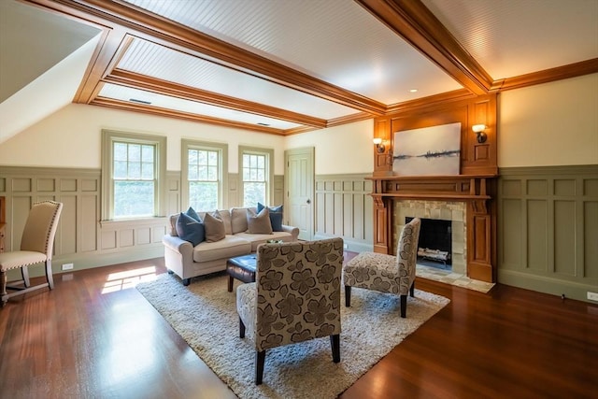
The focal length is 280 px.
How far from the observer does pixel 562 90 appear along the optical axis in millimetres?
3365

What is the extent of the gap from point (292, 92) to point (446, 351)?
357 centimetres

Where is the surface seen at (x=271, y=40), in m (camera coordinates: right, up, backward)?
(-0.26, 1.51, -2.69)

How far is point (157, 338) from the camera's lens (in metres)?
2.50

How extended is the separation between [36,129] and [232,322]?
159 inches

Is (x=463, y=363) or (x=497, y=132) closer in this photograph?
(x=463, y=363)

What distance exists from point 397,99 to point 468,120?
1.08 metres

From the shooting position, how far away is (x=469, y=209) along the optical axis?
4090 millimetres

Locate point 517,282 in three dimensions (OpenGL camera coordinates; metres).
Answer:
(2.90, -1.11, -3.76)

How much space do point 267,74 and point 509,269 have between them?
4050mm

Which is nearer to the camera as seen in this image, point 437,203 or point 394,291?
point 394,291

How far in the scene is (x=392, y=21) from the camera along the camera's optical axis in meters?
2.21

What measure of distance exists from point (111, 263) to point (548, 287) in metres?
6.33

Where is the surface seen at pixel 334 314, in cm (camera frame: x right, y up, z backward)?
(26, -86, -212)

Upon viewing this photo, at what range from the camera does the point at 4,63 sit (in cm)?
207

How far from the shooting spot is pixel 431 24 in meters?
2.36

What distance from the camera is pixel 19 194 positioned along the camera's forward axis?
3.97m

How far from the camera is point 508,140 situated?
3781 millimetres

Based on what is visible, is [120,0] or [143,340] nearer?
[120,0]

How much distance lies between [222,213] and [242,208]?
15.1 inches

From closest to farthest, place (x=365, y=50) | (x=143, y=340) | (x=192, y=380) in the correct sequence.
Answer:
(x=192, y=380)
(x=143, y=340)
(x=365, y=50)

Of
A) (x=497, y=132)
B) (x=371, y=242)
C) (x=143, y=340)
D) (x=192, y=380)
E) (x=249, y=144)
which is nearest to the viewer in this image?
(x=192, y=380)

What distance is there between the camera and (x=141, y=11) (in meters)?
2.19
